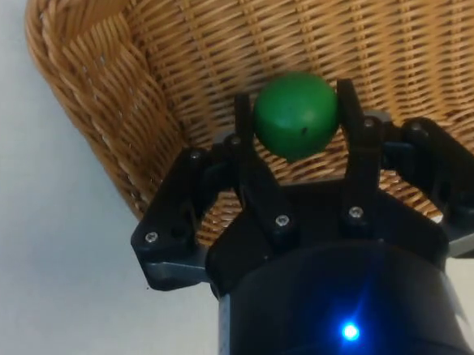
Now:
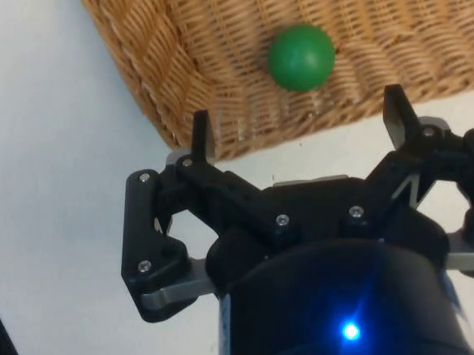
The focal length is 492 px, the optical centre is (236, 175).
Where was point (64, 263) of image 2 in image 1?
[55, 350]
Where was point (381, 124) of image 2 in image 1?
hidden
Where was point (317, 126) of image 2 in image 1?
hidden
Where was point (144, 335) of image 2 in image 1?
out of view
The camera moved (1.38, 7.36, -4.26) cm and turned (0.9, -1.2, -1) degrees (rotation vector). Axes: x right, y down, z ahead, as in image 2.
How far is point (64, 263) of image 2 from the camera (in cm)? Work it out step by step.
Same point in image 1: (55, 350)
Lens distortion: small
With the camera's turn undone = (55, 350) rotated by (-0.9, 1.2, 1) degrees = (63, 354)
Disparity in y = 354 - 263 = 91 px
Pixels from centre = 354 - 175 = 179 px
Depth = (focal length × move down - pixels from centre × move ahead) / disparity = (492 × 7.36 - 179 × (-4.26)) / 91 = (3621.12 - (-762.54)) / 91 = 4383.66 / 91 = 48.2 cm
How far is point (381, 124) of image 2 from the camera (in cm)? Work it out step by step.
Same point in image 1: hidden, so can't triangulate
Estimated depth ≈ 39.6 cm
